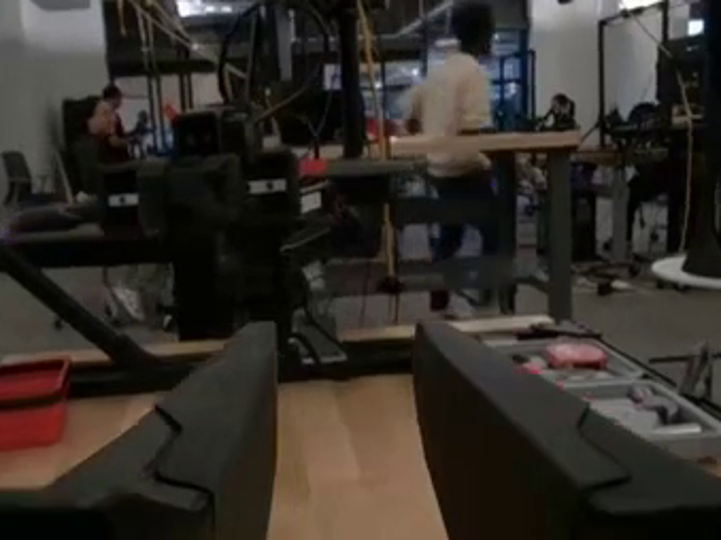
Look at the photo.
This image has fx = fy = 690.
Point x=113, y=530 is at a depth of 3.4 centimeters.
Point x=334, y=415 is at a depth of 67.0 centimeters.
Point x=520, y=28 is at a depth of 518.3 centimeters.
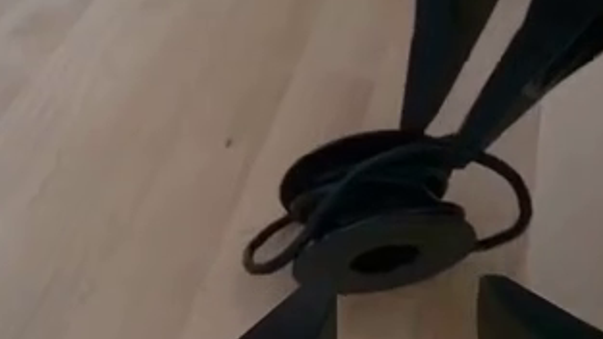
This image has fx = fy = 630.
Point x=347, y=118 is at a depth of 31.6 centimeters.
Point x=461, y=110 is at a depth of 31.6 centimeters.
Point x=68, y=91 is at a depth of 33.3 centimeters.
